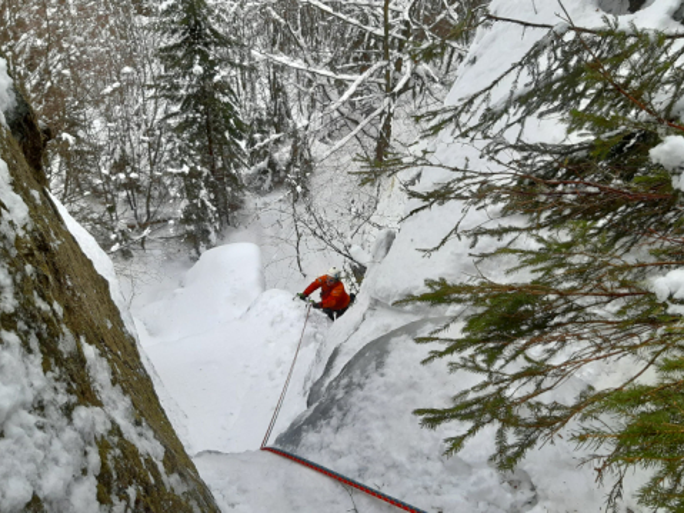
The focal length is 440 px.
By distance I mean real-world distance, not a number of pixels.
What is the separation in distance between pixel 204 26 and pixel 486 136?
13753 millimetres

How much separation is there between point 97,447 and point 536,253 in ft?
6.52

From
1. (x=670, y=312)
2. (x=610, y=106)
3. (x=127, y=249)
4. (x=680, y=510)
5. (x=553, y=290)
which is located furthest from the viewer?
(x=127, y=249)

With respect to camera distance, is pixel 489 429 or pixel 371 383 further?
pixel 371 383

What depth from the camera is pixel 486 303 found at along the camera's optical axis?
2095mm

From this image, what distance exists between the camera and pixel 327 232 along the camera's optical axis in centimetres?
1441

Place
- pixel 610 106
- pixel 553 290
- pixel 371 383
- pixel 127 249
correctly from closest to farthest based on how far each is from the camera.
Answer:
pixel 553 290
pixel 610 106
pixel 371 383
pixel 127 249

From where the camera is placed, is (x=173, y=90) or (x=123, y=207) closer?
(x=173, y=90)

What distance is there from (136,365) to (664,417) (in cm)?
243

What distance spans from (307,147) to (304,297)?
4.48 m

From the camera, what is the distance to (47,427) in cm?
129

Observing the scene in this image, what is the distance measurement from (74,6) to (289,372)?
1641 cm

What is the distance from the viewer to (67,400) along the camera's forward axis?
1.41m

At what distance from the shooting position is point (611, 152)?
2493mm

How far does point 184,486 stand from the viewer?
1.99 m

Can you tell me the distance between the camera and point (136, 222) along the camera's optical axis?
1995 centimetres

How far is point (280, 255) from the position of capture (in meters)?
19.5

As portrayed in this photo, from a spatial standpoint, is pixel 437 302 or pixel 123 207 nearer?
pixel 437 302

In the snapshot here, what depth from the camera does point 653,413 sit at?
120cm

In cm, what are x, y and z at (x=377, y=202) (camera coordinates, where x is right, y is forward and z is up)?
(104, 1239, 154)

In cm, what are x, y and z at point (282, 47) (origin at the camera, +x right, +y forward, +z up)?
(-248, 1886, 882)

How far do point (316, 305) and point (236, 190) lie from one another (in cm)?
1098

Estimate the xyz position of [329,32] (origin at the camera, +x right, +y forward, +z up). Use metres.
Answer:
(-0.49, 18.66, 9.47)
